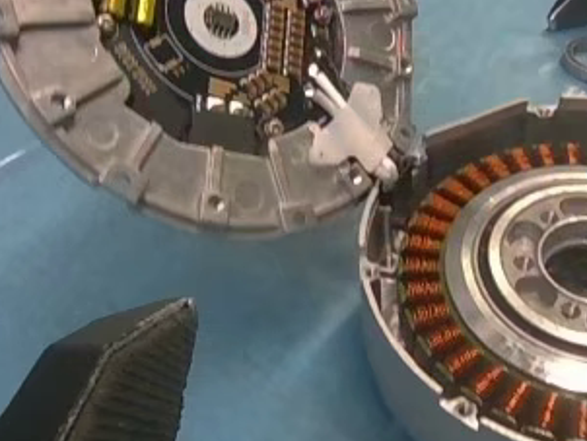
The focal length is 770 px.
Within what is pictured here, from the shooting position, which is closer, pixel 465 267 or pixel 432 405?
pixel 432 405

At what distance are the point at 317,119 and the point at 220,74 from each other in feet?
0.07

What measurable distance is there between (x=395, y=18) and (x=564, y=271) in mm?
70

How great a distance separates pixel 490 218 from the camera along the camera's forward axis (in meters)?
0.16

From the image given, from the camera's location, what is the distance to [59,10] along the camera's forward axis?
142 mm

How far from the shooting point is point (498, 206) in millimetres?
162

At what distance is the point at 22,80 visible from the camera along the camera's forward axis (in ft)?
0.45

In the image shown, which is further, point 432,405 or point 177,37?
point 177,37

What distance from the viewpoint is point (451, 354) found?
5.66 inches

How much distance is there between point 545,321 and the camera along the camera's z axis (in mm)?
141

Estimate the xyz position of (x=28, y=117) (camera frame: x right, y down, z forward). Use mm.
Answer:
(-45, -17, 135)

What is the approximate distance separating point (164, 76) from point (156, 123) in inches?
0.41

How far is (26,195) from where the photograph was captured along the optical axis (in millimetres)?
223

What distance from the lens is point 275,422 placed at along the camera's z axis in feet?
0.54

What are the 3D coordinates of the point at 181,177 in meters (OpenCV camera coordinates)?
(-0.020, -0.008, 0.146)

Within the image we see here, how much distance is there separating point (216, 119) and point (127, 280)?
2.39 inches

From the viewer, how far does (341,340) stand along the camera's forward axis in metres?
0.18

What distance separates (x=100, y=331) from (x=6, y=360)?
11.0cm

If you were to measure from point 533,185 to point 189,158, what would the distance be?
0.248 ft

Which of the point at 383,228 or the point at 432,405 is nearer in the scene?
the point at 432,405

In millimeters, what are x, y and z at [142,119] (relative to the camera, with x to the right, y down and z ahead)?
(-27, -18, 145)
